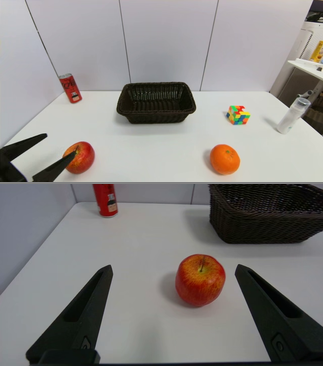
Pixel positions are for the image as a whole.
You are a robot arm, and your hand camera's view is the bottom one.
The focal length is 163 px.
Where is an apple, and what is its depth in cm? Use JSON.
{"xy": [200, 280], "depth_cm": 23.1}
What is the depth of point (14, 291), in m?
0.28
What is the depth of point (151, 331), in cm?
23.6
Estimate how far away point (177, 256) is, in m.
0.36
